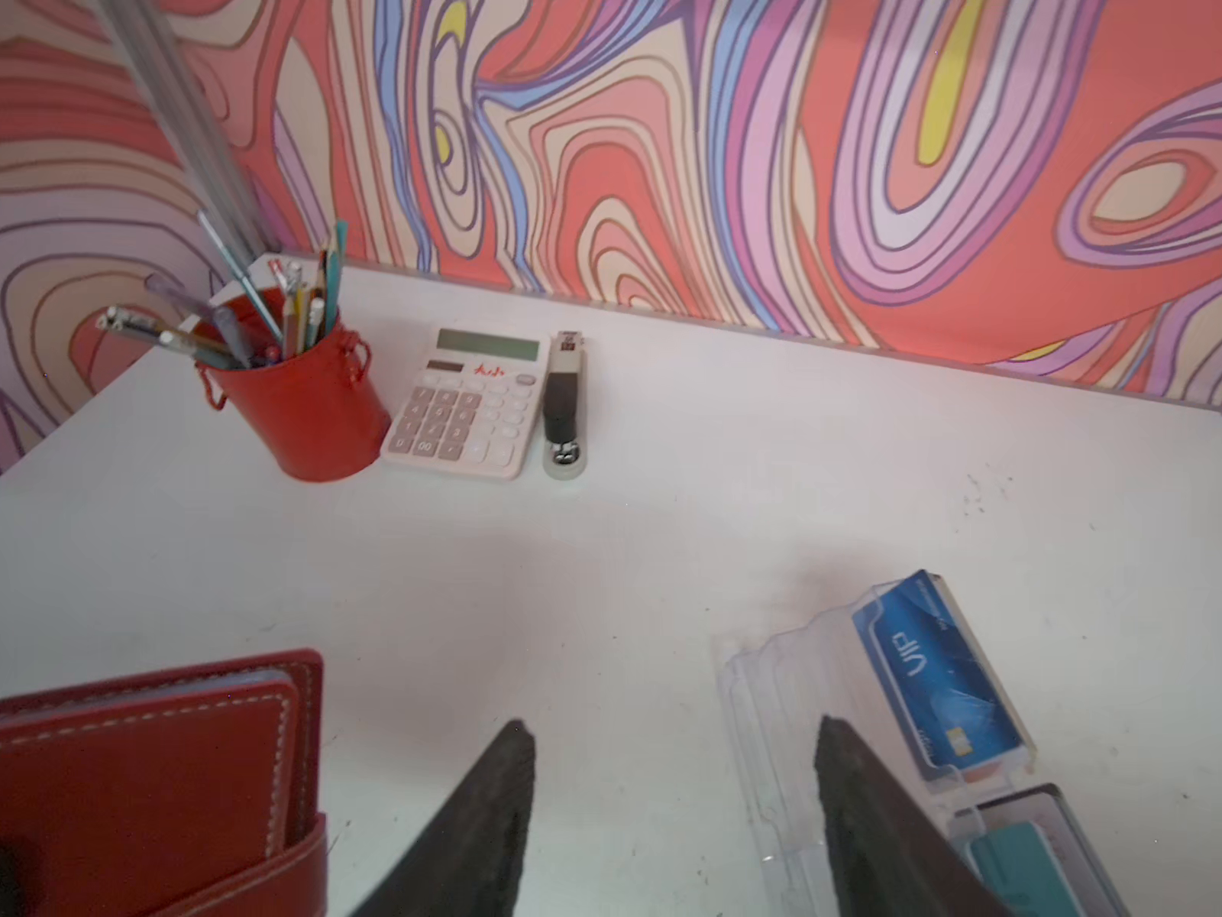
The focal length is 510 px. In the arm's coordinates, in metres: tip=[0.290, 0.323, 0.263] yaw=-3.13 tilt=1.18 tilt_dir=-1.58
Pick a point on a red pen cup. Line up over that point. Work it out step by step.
Red pen cup: at (308, 403)
Going straight down, the gripper lands at: (640, 874)
Offset right in the picture: about -0.259 m
Offset up in the picture: about 0.248 m
Picture right, in the arm's axes = (cos(yaw), sin(yaw)) = (cos(-3.13), sin(-3.13)) = (-1.000, -0.012)
Picture up, in the arm's axes = (-sin(yaw), cos(yaw)) = (0.012, -1.000)
Move = offset right * picture right + offset up * picture up = -0.259 * (-1.000, -0.012) + 0.248 * (0.012, -1.000) = (0.262, -0.245) m
Goal = tip + move = (0.290, 0.323) + (0.262, -0.245) = (0.552, 0.078) m
Length of the move = sqrt(0.262^2 + (-0.245)^2) = 0.359 m
Lined up before the move (within 0.02 m)? 0.359 >= 0.02, so no
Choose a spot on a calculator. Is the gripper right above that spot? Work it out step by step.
Calculator: at (471, 409)
Going straight down, the gripper lands at: (640, 874)
Offset right in the picture: about -0.167 m
Offset up in the picture: about 0.305 m
Picture right, in the arm's axes = (cos(yaw), sin(yaw)) = (cos(-3.13), sin(-3.13)) = (-1.000, -0.012)
Picture up, in the arm's axes = (-sin(yaw), cos(yaw)) = (0.012, -1.000)
Move = offset right * picture right + offset up * picture up = -0.167 * (-1.000, -0.012) + 0.305 * (0.012, -1.000) = (0.171, -0.303) m
Goal = tip + move = (0.290, 0.323) + (0.171, -0.303) = (0.461, 0.020) m
Length of the move = sqrt(0.171^2 + (-0.303)^2) = 0.348 m
Lined up (within 0.02 m)? 0.348 >= 0.02, so no
